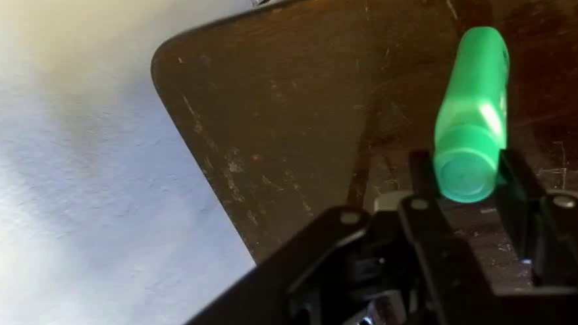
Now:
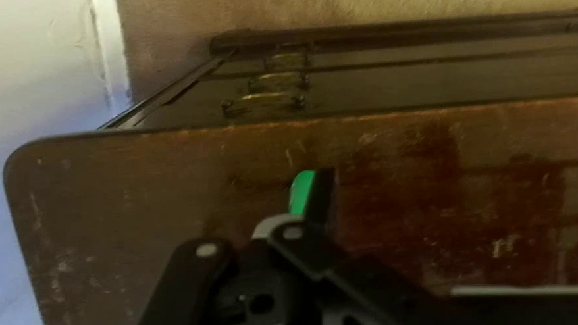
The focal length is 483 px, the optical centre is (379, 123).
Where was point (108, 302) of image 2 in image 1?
[285, 199]
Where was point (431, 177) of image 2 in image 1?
out of view
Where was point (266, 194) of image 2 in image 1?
[430, 61]
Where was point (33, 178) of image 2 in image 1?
[180, 79]
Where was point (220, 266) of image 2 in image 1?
on the gripper
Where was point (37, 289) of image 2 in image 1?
[217, 191]
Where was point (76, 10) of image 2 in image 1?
out of view
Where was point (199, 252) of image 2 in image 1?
on the gripper
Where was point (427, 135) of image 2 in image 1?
out of view
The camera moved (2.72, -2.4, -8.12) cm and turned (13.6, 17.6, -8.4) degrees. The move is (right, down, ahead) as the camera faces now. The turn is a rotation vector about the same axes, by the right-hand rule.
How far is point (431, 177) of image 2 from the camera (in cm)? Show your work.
Match in image 1: out of view, so can't triangulate
Depth ≈ 38.0 cm
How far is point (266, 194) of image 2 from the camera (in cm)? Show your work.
Match in image 1: (430, 61)
Lens distortion: small
Without the rotation = (430, 61) rotated by (-13.6, -17.6, 8.4) degrees = (280, 174)
Disparity in y = 174 - 194 = -20 px
Pixels from centre = 174 - 123 = 51 px
Depth = (focal length × move down - pixels from centre × move ahead) / disparity = (483 × (-2.4) - 51 × (-8.12)) / (-20) = (-1159.2 - (-414.12)) / (-20) = -745.08 / (-20) = 37.3 cm
